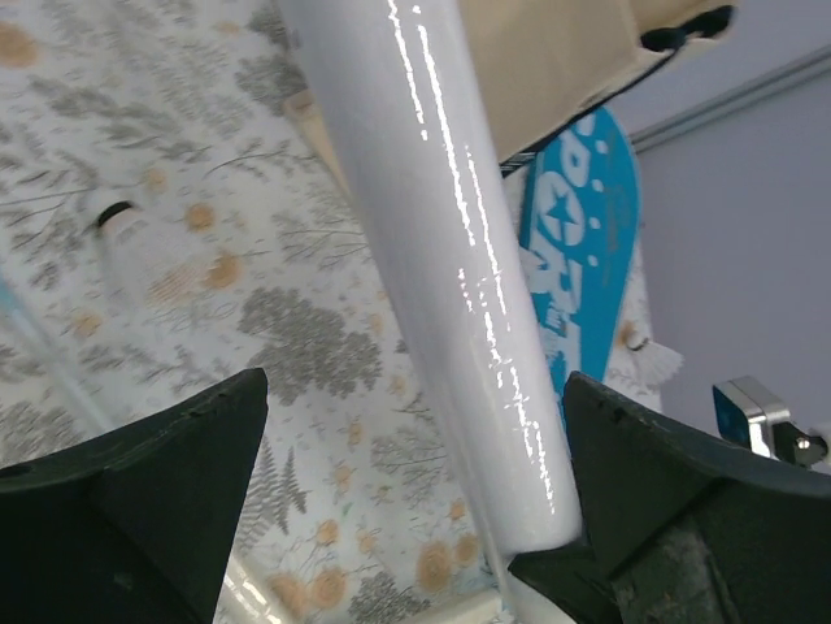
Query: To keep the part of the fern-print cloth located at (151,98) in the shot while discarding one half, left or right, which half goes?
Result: right
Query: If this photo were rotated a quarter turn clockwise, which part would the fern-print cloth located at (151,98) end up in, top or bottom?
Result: top
